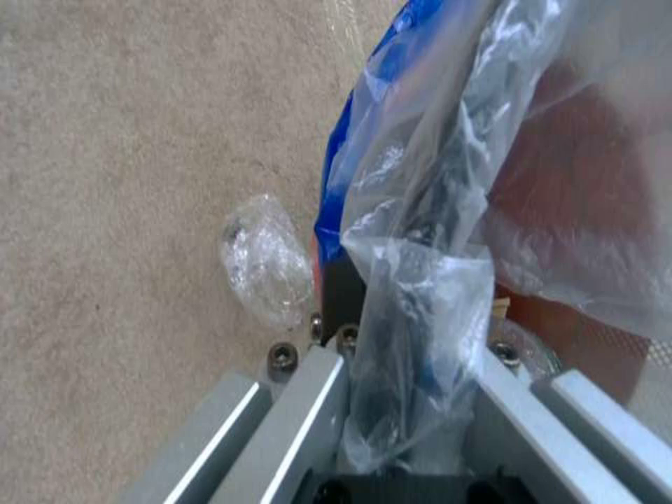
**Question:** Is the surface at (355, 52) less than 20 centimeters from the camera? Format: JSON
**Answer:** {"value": false}

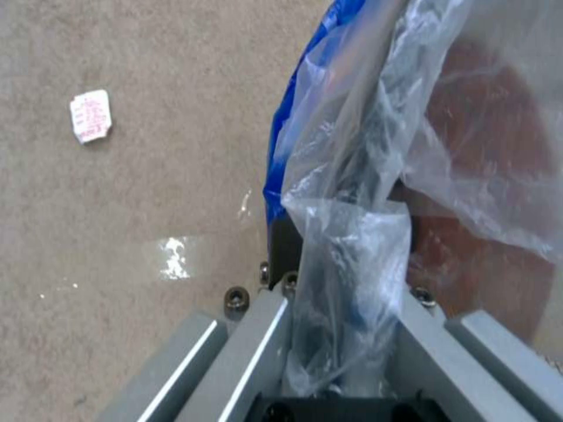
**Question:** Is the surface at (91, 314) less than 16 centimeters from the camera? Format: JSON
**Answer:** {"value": false}

